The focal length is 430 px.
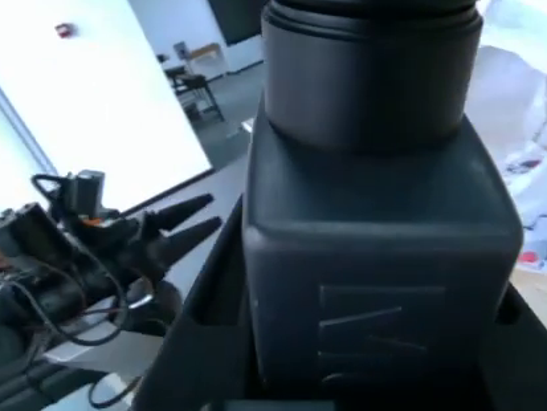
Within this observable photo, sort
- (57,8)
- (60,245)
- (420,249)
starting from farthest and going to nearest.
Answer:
(57,8)
(60,245)
(420,249)

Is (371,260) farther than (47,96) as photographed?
No

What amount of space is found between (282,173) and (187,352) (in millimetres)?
37

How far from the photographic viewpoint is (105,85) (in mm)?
3353

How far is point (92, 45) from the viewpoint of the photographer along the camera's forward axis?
3.256 meters

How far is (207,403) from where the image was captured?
0.067 metres

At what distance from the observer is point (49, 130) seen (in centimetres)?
328.6

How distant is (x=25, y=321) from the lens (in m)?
0.463

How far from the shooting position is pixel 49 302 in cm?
45.4

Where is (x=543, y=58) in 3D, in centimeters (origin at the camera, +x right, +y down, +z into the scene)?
(25.1, -13.6, 38.1)

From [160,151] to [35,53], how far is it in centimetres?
107.7

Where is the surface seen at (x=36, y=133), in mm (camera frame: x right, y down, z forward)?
(-1701, -519, 3254)

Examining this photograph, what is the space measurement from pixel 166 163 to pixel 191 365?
146.48 inches

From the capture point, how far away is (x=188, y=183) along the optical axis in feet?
12.426

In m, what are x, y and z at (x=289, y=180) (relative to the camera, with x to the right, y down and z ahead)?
(0.002, -0.003, 0.061)

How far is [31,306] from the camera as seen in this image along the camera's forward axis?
1.492ft

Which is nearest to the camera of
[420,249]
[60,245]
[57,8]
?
[420,249]

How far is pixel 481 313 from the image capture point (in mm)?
60

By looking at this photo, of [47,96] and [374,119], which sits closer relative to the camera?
[374,119]

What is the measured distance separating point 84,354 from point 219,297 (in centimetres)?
43.3

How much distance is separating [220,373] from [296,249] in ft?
0.098

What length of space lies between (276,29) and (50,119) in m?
3.640

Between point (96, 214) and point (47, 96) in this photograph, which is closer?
point (96, 214)
